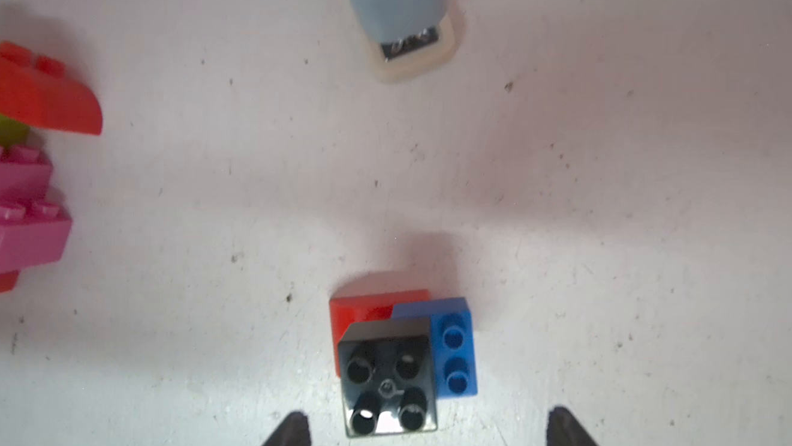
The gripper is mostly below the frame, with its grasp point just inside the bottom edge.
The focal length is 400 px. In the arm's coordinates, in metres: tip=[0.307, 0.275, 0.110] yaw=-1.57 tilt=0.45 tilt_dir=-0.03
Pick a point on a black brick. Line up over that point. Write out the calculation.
Black brick: pixel (387, 381)
Going straight down, the gripper lands at: (434, 357)
Gap right in the picture ≈ -0.016 m
Gap up in the picture ≈ -0.007 m
Picture right, in the arm's axes = (cos(yaw), sin(yaw)) = (cos(-1.57), sin(-1.57)) = (0.001, -1.000)
Picture up, in the arm's axes = (-sin(yaw), cos(yaw)) = (1.000, 0.001)
Move = gap right * picture right + gap up * picture up = -0.016 * (0.001, -1.000) + (-0.007) * (1.000, 0.001) = (-0.007, 0.016) m
Target = tip + move = (0.307, 0.275) + (-0.007, 0.016) = (0.300, 0.291) m
Distance to move = sqrt((-0.007)^2 + 0.016^2) = 0.017 m
Lined up to begin with (within 0.02 m)? 0.017 < 0.02, so yes
